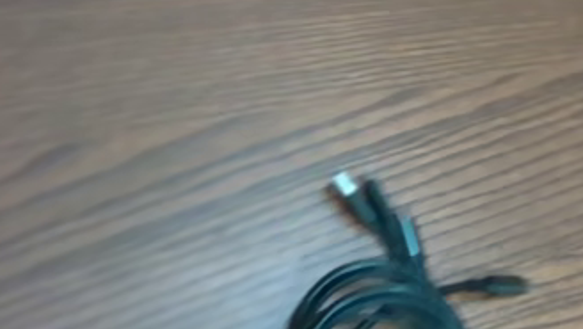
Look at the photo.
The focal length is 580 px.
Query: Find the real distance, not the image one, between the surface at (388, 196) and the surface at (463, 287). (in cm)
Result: Roughly 6.3 cm.
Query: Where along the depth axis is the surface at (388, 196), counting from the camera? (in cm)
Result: 31.2 cm.
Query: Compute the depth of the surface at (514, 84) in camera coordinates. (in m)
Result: 0.354 m or so.
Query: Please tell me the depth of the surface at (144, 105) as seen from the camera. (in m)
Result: Roughly 0.322 m from the viewpoint.
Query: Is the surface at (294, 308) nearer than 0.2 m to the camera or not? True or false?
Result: false
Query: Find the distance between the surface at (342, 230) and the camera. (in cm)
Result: Estimated at 30.2 cm.
